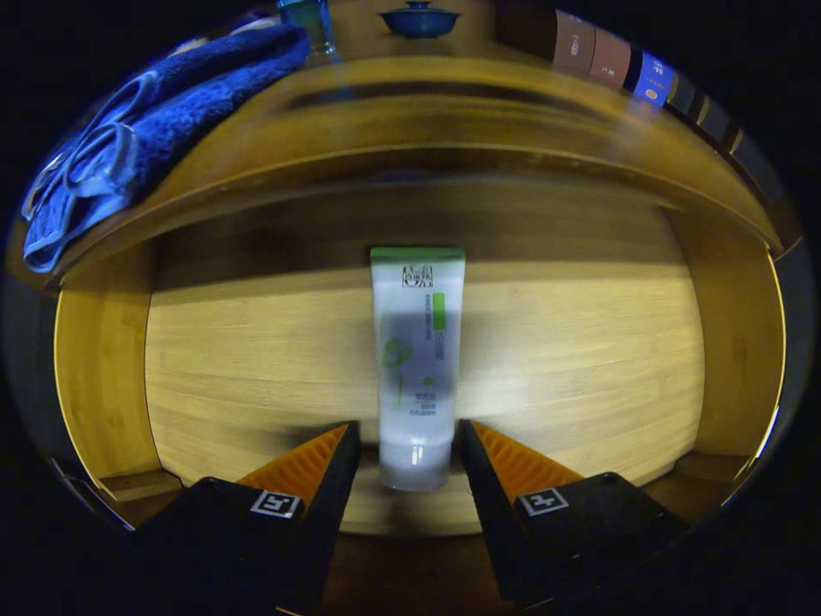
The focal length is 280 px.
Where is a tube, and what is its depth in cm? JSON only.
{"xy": [417, 275], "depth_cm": 14.4}
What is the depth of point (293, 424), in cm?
15.1
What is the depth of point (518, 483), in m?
0.079
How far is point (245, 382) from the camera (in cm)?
15.8
